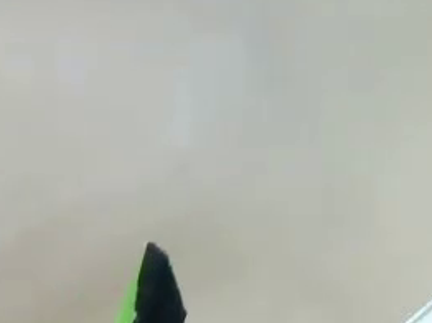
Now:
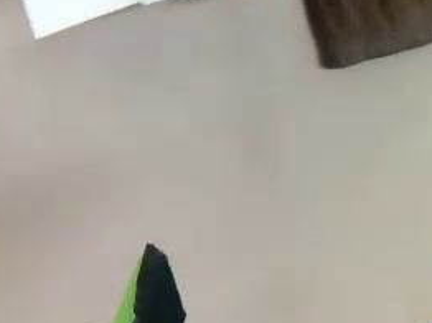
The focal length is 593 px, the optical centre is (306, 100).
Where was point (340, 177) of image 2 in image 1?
[373, 57]
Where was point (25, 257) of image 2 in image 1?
[13, 189]
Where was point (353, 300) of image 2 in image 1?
[414, 200]
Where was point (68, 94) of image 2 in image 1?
[35, 6]
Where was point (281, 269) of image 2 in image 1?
[318, 171]
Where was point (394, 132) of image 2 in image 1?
out of view
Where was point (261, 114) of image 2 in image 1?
out of view
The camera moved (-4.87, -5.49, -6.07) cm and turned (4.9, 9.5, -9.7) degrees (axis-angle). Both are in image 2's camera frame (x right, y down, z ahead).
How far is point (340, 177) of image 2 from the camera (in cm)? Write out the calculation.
Same point in image 1: (373, 57)
Lens distortion: small
With the camera's turn undone = (373, 57) rotated by (-4.9, -9.5, 9.7) degrees = (277, 111)
Shift in y = 111 - 177 = -66 px
Pixels from centre = 111 - 100 = 11 px
Depth = (focal length * move down - pixels from centre * move ahead) / shift = (593 * (-5.49) - 11 * (-6.07)) / (-66) = (-3255.57 - (-66.77)) / (-66) = -3188.8 / (-66) = 48.3 cm
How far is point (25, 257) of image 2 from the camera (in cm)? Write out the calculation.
Same point in image 1: (13, 189)
Lens distortion: too large to triangulate
Estimated depth ≈ 33.2 cm
